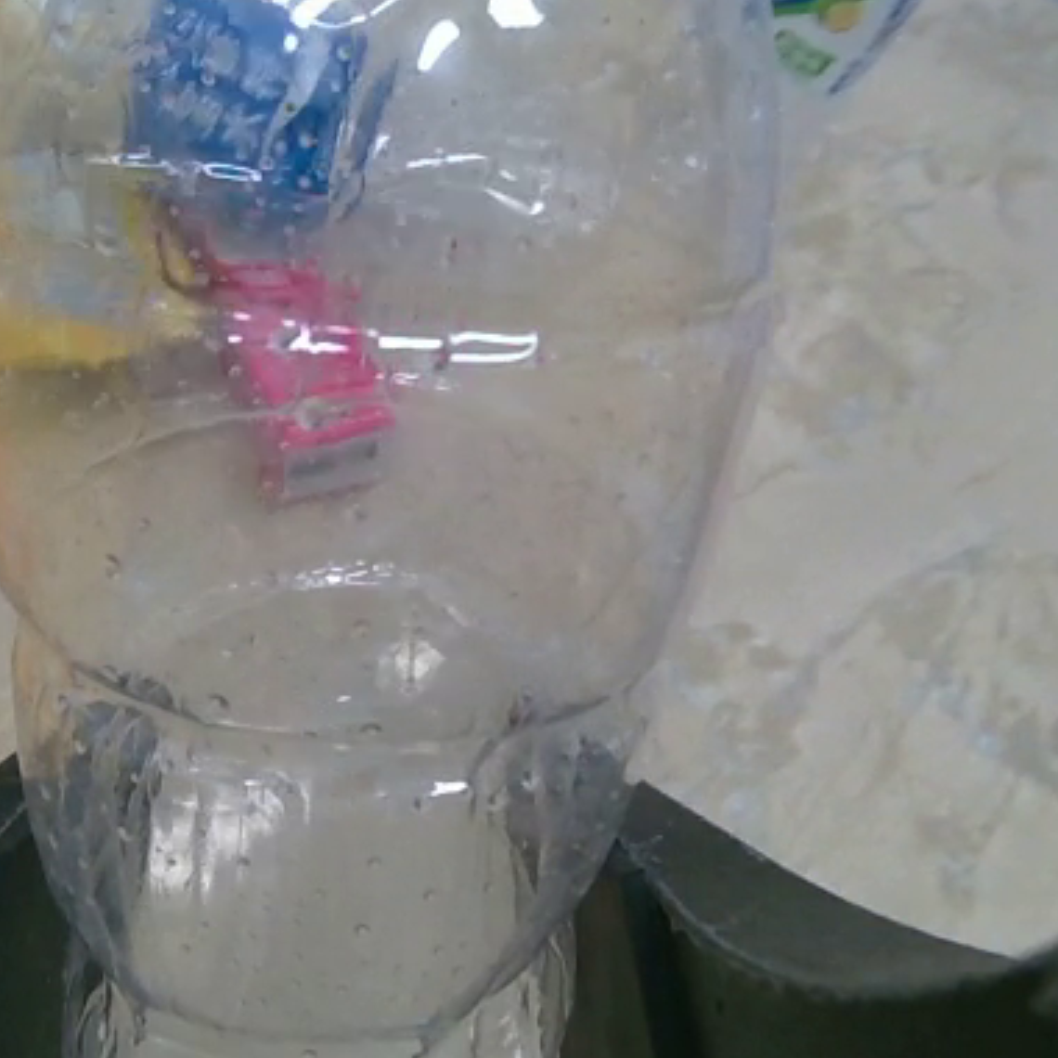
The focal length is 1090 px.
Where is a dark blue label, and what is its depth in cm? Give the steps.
Position in the image: (240, 93)
Endpoints: (214, 184), (286, 15)
Size in pixels = sqrt((286 - 214)^2 + (184 - 15)^2) = 184 px
True size: about 5.4 cm
Distance from the camera = focal length * true size / size in pixels = 1090 * 5.4 / 184 = 32.0 cm
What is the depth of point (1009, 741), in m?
0.36
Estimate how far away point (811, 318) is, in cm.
43.1
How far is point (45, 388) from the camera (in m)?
0.32
